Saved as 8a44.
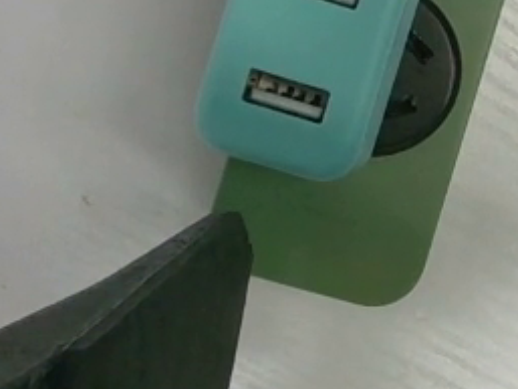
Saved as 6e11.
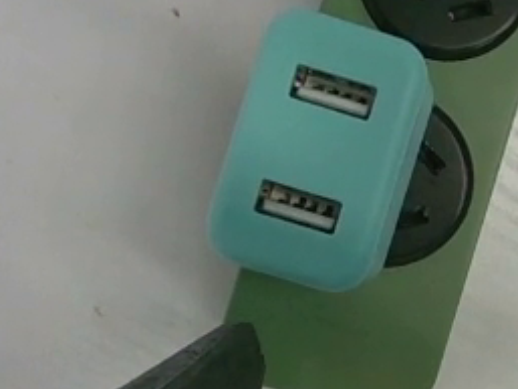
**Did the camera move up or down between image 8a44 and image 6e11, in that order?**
Up

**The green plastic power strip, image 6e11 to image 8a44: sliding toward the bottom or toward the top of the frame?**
Toward the top

